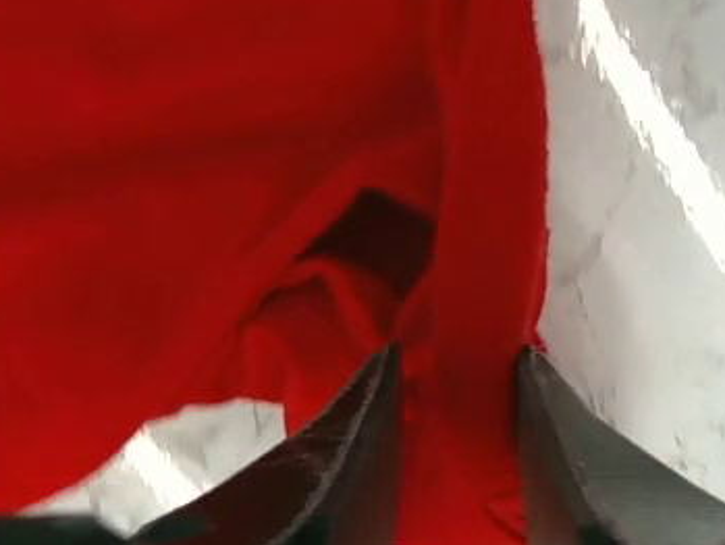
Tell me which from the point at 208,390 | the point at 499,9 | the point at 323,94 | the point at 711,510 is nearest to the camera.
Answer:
the point at 711,510

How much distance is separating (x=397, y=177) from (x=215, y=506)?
0.11 metres

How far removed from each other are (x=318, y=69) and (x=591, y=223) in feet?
0.24

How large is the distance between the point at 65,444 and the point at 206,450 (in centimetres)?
4.0

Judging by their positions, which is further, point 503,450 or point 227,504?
point 503,450

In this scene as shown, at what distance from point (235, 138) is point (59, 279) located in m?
0.05

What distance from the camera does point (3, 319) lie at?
0.20 m

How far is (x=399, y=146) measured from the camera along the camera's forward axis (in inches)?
6.91

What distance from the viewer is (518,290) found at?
0.16 m

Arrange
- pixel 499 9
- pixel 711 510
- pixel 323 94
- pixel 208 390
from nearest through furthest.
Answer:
pixel 711 510
pixel 499 9
pixel 323 94
pixel 208 390

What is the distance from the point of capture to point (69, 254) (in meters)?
0.19

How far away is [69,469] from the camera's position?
20.8 centimetres

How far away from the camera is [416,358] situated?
0.17m

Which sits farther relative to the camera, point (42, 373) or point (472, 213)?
point (42, 373)

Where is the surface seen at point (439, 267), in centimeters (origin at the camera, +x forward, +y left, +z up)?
(16.1, -1.6, 0.1)

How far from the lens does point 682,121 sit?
0.577 ft

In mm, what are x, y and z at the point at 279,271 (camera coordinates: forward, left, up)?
(186, 18, 0)

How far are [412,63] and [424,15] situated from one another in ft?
0.03

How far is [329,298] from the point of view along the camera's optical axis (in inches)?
7.49

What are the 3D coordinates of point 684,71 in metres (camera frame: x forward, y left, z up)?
(0.172, -0.071, 0.045)

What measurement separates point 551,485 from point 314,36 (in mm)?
117

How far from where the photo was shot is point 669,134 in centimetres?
17.7

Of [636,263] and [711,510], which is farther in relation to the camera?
[636,263]
